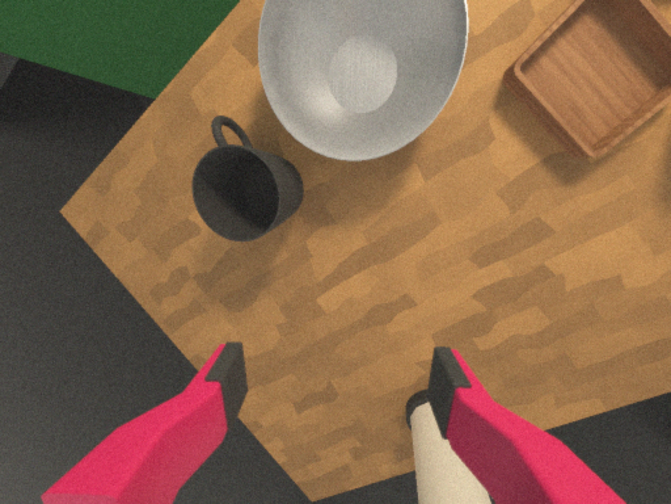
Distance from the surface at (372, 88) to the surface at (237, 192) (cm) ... 21 cm
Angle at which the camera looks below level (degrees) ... 70 deg
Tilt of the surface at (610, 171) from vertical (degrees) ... 90 deg
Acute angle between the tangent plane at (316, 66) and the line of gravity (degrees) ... 53 deg
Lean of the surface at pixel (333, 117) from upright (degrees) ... 52 deg
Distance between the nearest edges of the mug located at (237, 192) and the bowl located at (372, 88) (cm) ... 3 cm
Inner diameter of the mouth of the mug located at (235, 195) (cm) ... 9 cm
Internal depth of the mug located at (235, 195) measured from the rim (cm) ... 10 cm
